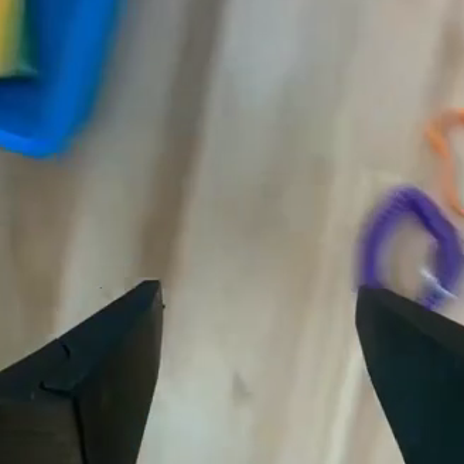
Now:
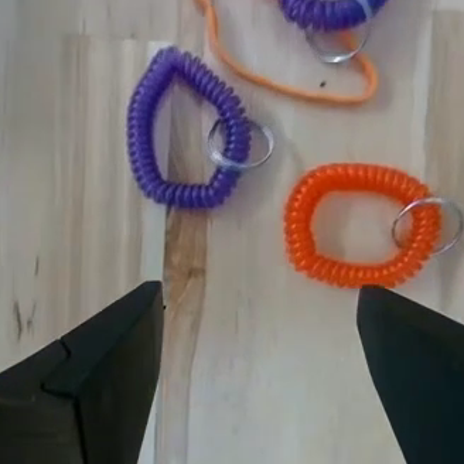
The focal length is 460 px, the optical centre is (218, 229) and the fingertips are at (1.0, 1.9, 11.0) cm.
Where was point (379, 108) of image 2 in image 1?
out of view
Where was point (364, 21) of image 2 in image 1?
out of view
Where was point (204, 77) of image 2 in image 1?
[427, 208]
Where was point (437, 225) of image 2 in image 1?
out of view
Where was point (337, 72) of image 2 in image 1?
out of view
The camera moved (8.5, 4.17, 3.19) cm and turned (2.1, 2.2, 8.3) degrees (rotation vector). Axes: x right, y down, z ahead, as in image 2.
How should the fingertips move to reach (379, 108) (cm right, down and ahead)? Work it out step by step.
In image 1: out of view, so can't triangulate
Estimated depth ~ 16.8 cm
Right of the camera = (x - centre x) * depth / focal length = (379 - 218) * 16.8 / 460 = 5.9 cm
Down from the camera = (y - centre y) * depth / focal length = (108 - 229) * 16.8 / 460 = -4.4 cm
From the fingertips = (right, down, depth) - fingertips = (5.9, -4.4, 16.8) - (1.0, 1.9, 11.0) = (4.9, -6.3, 5.8) cm
Would the fingertips close on that exact spot? no
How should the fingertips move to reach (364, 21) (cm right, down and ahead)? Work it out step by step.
In image 1: out of view, so can't triangulate
Estimated depth ~ 15.5 cm
Right of the camera = (x - centre x) * depth / focal length = (364 - 218) * 15.5 / 460 = 4.9 cm
Down from the camera = (y - centre y) * depth / focal length = (21 - 229) * 15.5 / 460 = -7.0 cm
From the fingertips = (right, down, depth) - fingertips = (4.9, -7.0, 15.5) - (1.0, 1.9, 11.0) = (3.9, -8.9, 4.5) cm
Would the fingertips close on that exact spot? no
